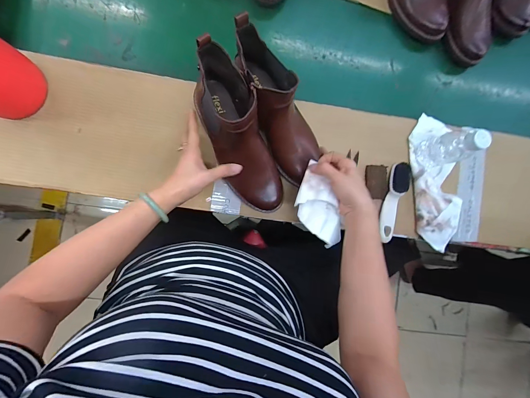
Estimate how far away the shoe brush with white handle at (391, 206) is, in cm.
53.4
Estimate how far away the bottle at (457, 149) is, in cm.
49.8
